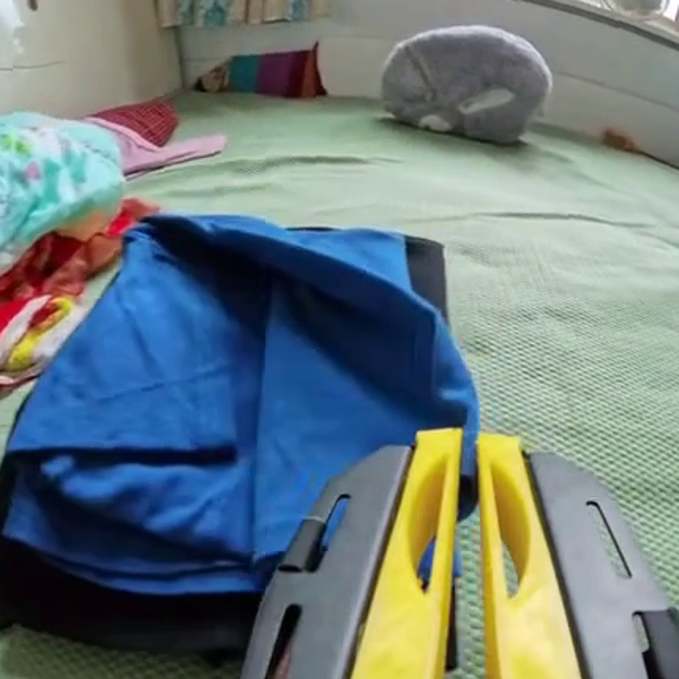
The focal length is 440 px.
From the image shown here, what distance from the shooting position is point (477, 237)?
0.587 meters

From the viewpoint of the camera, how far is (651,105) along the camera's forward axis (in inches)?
52.41

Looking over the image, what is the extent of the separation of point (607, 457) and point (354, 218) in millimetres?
464

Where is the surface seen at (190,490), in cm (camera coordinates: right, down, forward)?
(-8.4, 7.5, 23.1)

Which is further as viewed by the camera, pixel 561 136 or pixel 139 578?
pixel 561 136

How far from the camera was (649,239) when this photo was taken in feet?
2.195

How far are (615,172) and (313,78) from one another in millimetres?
1091

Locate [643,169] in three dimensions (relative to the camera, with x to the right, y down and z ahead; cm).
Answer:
(88.6, -59.8, 115.8)

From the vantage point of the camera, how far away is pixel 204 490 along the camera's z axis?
0.759 ft

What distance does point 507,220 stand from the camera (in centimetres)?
64.8

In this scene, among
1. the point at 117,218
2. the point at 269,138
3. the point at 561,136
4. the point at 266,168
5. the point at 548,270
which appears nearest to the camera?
the point at 548,270

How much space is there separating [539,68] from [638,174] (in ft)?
1.394

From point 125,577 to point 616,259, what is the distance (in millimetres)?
674

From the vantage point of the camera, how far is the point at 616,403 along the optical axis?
0.346 metres

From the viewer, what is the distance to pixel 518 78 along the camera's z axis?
41.04 inches

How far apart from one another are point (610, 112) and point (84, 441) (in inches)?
72.37

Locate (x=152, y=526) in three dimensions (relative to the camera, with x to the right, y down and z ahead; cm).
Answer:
(-10.4, 9.0, 21.7)

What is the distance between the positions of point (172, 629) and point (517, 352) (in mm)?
357

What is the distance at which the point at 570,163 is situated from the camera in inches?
42.34

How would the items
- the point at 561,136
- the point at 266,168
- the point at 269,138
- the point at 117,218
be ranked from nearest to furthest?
the point at 117,218 < the point at 266,168 < the point at 269,138 < the point at 561,136

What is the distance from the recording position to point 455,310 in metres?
0.447

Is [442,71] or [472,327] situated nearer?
[472,327]

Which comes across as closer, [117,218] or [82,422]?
[82,422]
